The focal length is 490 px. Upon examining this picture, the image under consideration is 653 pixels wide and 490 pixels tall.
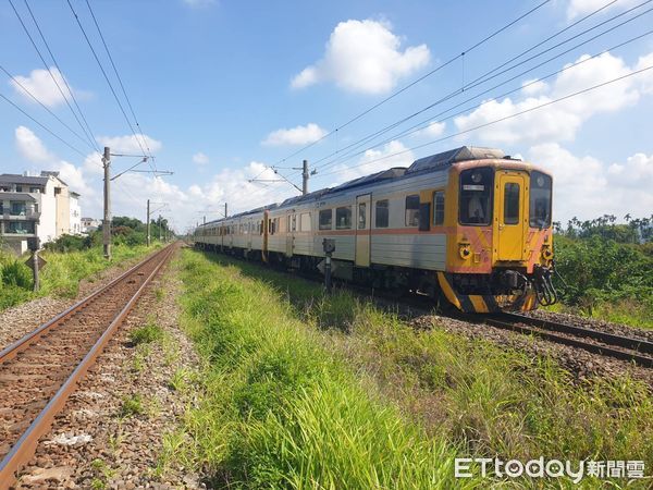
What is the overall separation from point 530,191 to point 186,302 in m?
8.96

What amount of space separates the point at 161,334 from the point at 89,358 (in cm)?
182

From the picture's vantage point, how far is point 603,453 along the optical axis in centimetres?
384

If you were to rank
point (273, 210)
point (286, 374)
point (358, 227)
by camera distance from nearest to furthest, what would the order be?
1. point (286, 374)
2. point (358, 227)
3. point (273, 210)

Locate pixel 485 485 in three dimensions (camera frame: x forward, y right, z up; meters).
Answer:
(3.24, 1.06, -1.59)

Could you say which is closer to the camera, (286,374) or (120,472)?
(120,472)

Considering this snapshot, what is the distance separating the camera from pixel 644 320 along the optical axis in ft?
36.4

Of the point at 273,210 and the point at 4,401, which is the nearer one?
the point at 4,401

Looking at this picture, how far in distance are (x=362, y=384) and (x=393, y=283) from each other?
8065mm

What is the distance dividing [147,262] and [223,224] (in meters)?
10.5

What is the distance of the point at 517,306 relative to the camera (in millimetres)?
10227

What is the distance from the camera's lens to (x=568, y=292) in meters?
14.5

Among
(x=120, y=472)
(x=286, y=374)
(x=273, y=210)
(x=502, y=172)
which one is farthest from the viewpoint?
(x=273, y=210)

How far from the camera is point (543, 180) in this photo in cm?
1035

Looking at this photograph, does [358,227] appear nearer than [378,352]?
No

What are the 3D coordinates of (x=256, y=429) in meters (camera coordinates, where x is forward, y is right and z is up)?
(3.89, -0.56, -1.47)

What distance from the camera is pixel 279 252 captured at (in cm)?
2425

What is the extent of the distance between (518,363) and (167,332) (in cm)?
630

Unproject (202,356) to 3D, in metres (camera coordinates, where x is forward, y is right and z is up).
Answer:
(7.39, -1.87, -1.69)

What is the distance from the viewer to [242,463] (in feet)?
12.3

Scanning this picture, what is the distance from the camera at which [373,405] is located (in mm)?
4082

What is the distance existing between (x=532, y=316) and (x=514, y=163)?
3.32 meters

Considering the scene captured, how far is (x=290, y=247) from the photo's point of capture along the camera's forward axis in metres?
21.7
